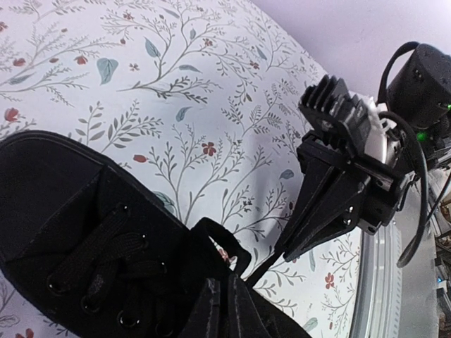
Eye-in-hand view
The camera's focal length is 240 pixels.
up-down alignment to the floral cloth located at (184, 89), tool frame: Up by 5.8 cm.
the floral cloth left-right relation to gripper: Left.
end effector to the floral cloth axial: 16.6 cm.
